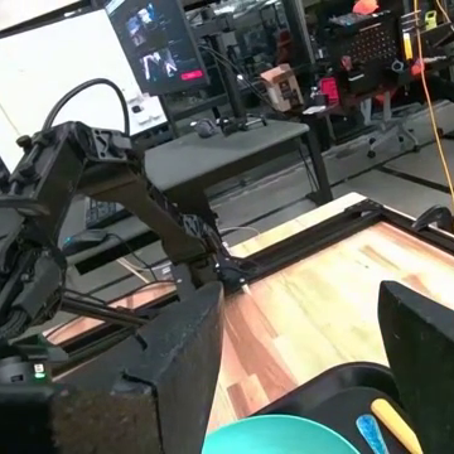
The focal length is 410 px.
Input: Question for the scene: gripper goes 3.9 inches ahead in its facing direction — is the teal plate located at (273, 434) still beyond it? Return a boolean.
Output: True
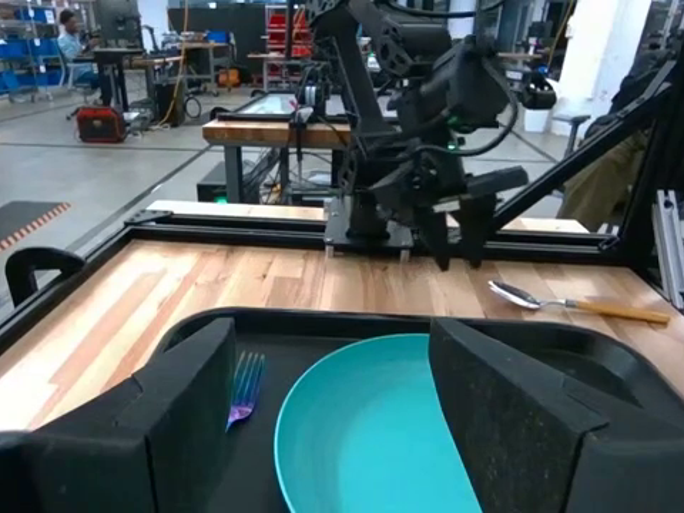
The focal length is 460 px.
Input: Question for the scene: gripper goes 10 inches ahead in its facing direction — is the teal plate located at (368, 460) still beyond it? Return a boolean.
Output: False
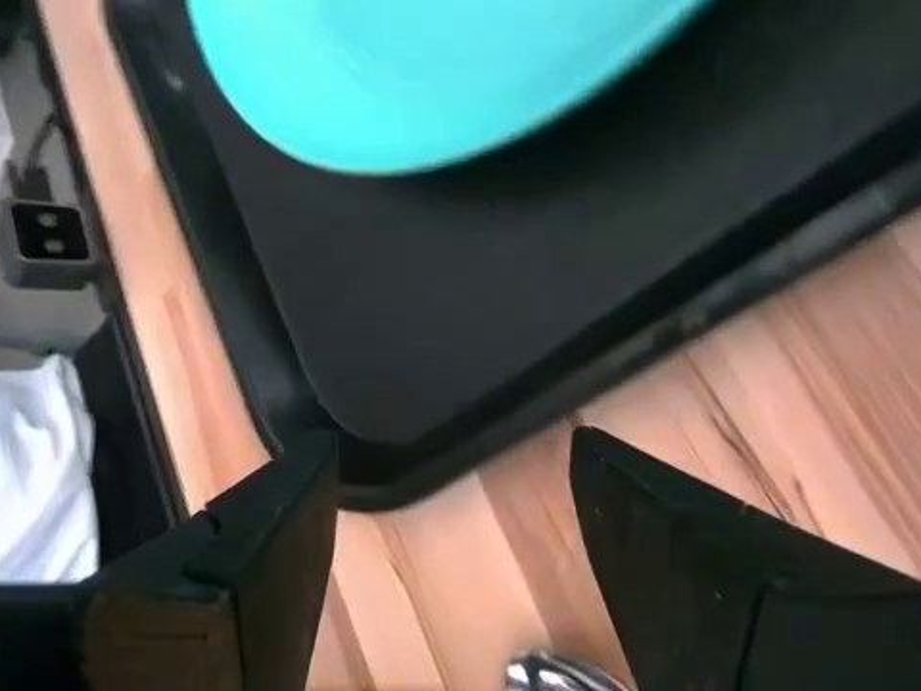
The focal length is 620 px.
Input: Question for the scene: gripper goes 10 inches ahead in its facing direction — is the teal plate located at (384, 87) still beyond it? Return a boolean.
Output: False
